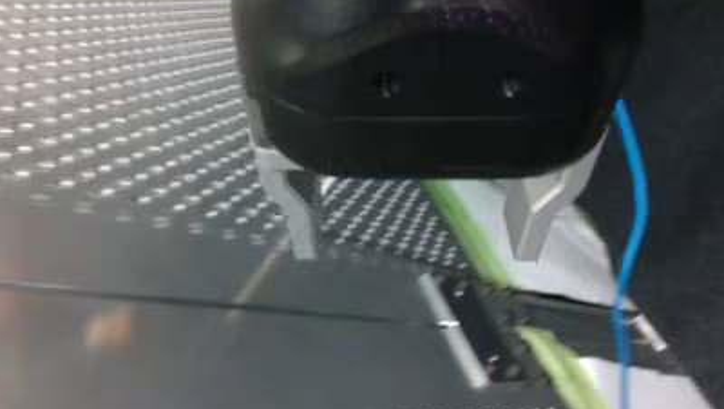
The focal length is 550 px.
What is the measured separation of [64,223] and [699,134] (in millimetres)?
801

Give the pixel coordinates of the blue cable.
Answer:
[630, 247]

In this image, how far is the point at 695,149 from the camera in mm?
765

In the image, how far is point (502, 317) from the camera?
17.96 inches

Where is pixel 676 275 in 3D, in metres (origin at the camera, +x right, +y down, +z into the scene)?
(0.407, 0.093, 0.705)

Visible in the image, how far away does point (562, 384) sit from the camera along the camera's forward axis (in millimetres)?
428

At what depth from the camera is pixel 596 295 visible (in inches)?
25.47

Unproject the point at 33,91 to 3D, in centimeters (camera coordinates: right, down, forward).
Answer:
(-19.0, -6.5, 32.6)

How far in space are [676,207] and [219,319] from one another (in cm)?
68.3

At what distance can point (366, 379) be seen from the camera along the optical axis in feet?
1.009

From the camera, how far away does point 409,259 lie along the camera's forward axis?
1.430 ft

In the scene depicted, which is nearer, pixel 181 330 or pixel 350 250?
pixel 181 330

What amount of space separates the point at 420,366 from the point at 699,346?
1.594ft

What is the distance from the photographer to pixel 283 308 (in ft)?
1.019

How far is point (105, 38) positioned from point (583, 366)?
1.515 feet

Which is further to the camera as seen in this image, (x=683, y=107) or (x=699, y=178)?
(x=683, y=107)

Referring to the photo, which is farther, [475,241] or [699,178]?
[699,178]

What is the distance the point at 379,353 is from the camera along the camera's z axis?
0.330 meters
